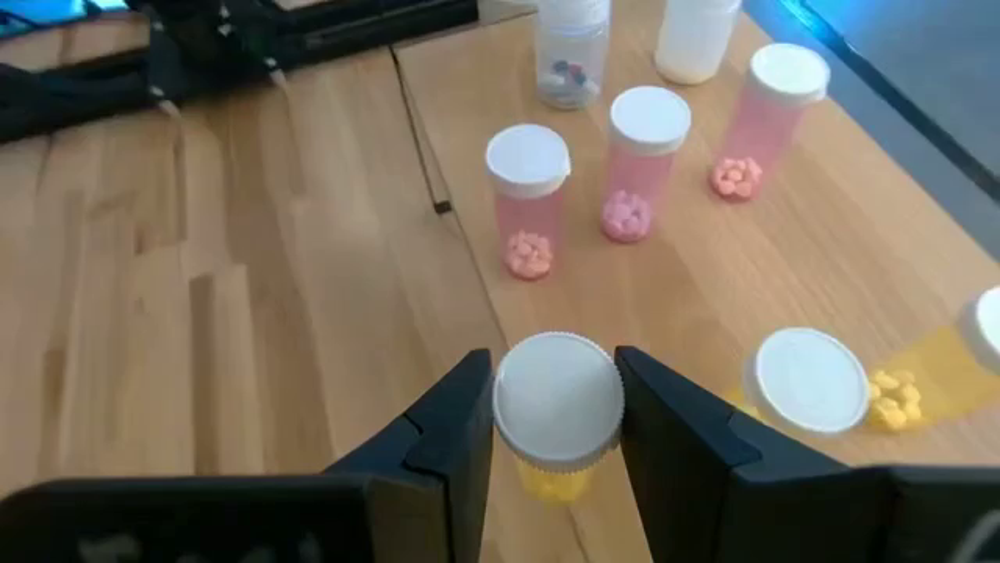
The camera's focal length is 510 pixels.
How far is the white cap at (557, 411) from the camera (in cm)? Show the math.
Physical size ~ 2.6 cm
Endpoints: (551, 471), (565, 334)
Size in the image = sqrt((565 - 551)**2 + (471 - 334)**2) = 138 px
Depth = focal length * physical size / size in the image = 510 * 2.6 / 138 = 9.6 cm
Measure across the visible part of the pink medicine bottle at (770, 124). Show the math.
Physical size ~ 6.3 cm
Endpoints: (744, 198), (799, 46)
Size in the image = sqrt((799 - 744)**2 + (198 - 46)**2) = 162 px
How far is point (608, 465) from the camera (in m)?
0.172
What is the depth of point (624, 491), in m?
0.168
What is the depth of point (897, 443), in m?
0.175
